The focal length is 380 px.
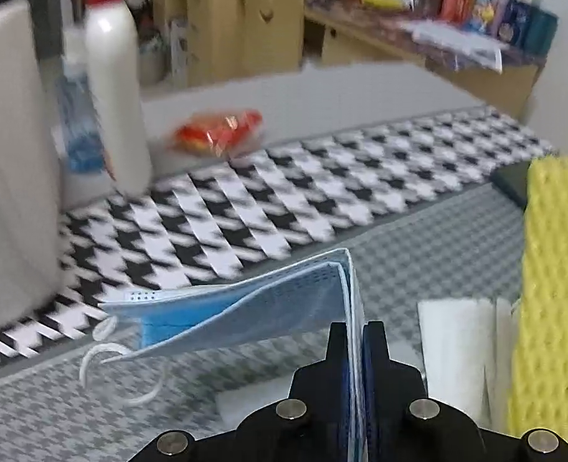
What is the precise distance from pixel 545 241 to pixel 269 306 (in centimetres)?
10.1

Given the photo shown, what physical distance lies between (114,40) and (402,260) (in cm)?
24.2

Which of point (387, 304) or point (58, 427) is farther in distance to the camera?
point (387, 304)

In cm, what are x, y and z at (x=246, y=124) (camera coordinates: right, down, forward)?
(-3.5, -9.3, 33.0)

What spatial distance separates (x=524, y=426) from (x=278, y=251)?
183 millimetres

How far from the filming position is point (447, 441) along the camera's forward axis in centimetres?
6.4

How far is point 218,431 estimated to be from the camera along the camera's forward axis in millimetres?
167

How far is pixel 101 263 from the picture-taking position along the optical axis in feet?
0.790

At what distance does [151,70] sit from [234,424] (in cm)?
243.3

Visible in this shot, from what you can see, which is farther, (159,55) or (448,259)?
(159,55)

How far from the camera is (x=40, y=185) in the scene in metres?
0.227

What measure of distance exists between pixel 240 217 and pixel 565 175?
21.2cm

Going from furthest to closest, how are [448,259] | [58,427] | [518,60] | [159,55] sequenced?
[159,55] > [518,60] > [448,259] > [58,427]

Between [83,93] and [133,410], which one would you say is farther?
[83,93]

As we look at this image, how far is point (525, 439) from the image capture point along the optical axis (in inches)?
2.33

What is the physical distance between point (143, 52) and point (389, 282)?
7.708 ft

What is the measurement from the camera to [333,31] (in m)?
0.858

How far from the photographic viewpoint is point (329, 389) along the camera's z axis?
8.9 centimetres

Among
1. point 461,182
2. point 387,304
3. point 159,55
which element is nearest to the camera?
point 387,304

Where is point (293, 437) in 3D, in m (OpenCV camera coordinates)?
(0.001, 0.045, 0.076)

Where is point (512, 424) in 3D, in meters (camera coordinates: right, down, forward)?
(0.079, 0.071, 0.107)

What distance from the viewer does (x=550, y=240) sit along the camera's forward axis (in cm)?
11.6

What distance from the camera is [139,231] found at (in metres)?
0.265
